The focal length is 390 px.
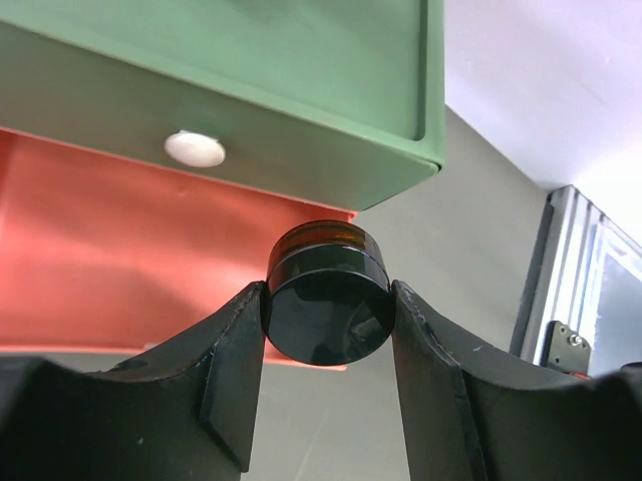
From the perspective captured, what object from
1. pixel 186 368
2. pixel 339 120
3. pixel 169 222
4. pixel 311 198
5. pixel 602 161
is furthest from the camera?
pixel 602 161

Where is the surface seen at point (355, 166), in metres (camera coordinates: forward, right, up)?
(0.160, 0.012, 0.030)

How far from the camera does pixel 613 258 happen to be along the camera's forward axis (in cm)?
58.0

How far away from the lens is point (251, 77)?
0.13m

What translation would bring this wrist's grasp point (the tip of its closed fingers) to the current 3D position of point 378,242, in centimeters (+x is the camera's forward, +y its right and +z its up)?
(25.1, 5.3, 1.8)

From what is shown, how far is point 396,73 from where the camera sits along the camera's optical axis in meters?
0.16

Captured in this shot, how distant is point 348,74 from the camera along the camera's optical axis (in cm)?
14.7

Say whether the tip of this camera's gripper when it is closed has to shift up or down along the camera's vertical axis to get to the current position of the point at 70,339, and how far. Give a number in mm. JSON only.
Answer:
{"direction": "down", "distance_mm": 34}

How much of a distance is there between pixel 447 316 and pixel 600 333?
269mm

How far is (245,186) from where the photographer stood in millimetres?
190

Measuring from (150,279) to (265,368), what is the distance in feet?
0.44

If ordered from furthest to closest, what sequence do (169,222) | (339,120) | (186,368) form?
1. (169,222)
2. (339,120)
3. (186,368)

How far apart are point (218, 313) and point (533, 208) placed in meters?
0.53

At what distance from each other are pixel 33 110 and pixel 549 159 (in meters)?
0.59

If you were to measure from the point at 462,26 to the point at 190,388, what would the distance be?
500 millimetres

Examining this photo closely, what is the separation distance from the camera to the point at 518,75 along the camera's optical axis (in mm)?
465

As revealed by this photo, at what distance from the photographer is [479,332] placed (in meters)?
0.43

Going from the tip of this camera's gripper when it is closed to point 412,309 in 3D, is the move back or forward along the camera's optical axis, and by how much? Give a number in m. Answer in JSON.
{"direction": "back", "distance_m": 0.036}

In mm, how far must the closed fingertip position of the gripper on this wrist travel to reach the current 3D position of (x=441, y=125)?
80

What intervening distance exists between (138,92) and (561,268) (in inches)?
21.71

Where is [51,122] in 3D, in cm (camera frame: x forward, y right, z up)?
(14.7, -10.4, 4.5)

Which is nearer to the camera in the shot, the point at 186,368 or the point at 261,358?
the point at 186,368

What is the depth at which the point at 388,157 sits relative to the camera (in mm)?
152

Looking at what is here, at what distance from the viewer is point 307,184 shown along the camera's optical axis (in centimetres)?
18.2

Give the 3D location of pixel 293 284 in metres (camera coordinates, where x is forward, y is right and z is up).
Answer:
(0.124, -0.010, -0.014)

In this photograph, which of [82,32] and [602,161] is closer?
[82,32]

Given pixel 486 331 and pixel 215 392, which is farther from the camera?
pixel 486 331
